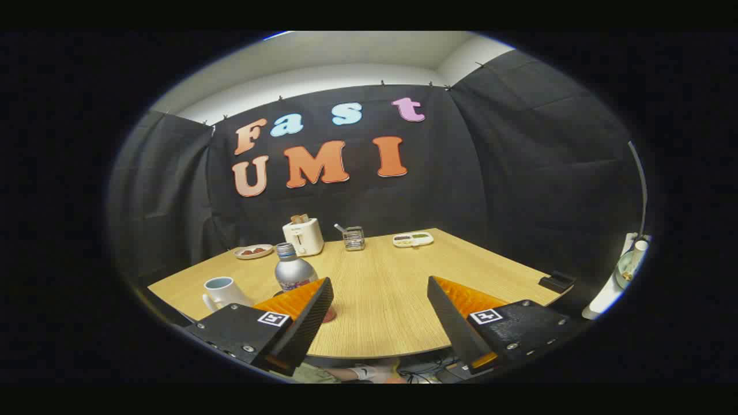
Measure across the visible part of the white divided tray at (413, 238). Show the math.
Physical size ≈ 16.0 cm
Edges: (392, 241), (433, 237)
Apparent size = √((433 - 392)² + (241 - 237)²) = 41 px
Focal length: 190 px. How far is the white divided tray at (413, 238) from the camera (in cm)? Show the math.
Depth = focal length × physical size / apparent size = 190 × 16.0 / 41 = 74.1 cm
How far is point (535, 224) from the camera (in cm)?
64.9
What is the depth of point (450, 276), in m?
0.386
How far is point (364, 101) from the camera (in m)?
0.954
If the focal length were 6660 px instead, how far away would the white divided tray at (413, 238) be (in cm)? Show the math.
Depth = focal length × physical size / apparent size = 6660 × 16.0 / 41 = 2599.0 cm
